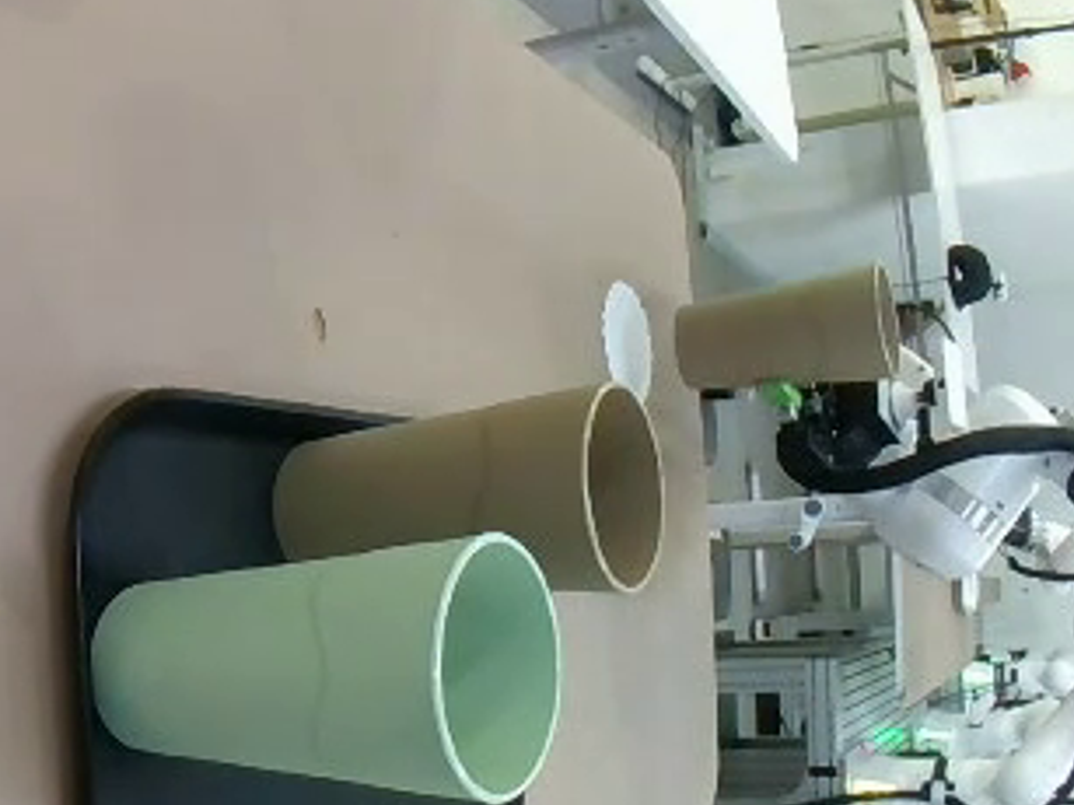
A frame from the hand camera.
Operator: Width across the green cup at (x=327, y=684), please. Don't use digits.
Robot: Seven centimetres.
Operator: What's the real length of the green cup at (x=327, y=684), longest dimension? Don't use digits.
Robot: Seventeen centimetres.
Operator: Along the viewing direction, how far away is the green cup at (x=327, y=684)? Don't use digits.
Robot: Forty centimetres.
